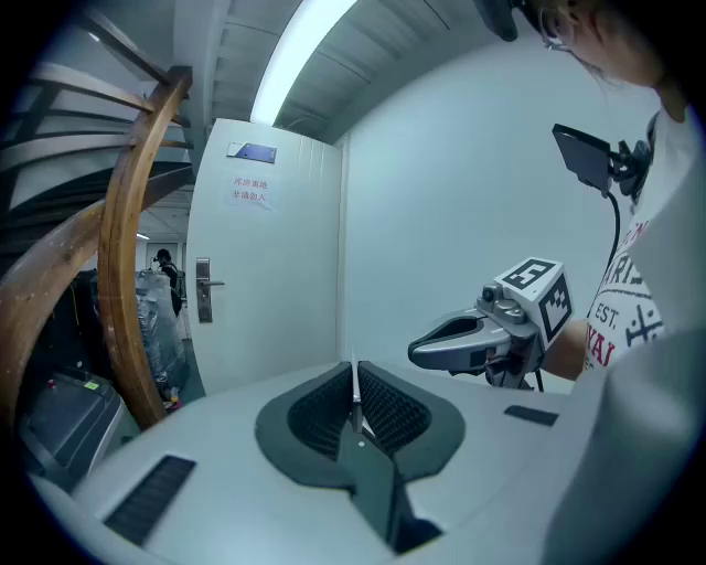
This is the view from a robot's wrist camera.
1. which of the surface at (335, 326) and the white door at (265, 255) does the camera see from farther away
The surface at (335, 326).
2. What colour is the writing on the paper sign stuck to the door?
The writing on the sign is red.
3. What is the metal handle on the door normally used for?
It is normally used for opening and closing the door.
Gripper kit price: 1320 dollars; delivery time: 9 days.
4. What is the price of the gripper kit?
The gripper kit costs 1320 dollars.
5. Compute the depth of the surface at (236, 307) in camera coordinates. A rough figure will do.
I'd say 80 cm.
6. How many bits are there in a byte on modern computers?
Eight bits
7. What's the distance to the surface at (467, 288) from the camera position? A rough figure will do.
It's roughly 55 cm from the lens.
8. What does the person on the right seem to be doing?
Using a hand-held gripper
